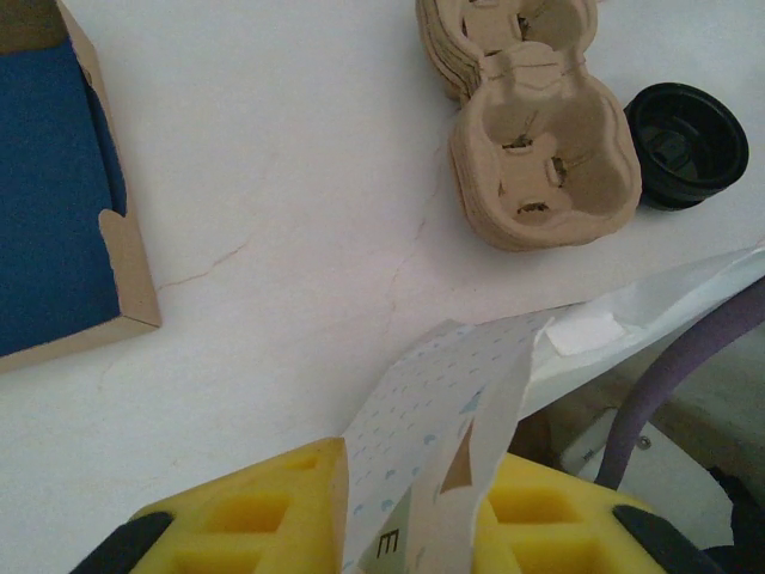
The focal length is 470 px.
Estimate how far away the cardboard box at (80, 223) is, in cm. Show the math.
Physical span ≈ 19.7 cm
Endpoints: (80, 29), (80, 350)
Span in the image = 350 - 29 = 321 px
Depth = focal length · physical span / span in the image = 470 · 19.7 / 321 = 28.8 cm
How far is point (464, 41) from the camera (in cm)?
27.8
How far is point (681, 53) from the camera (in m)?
0.39
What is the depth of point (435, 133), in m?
0.35
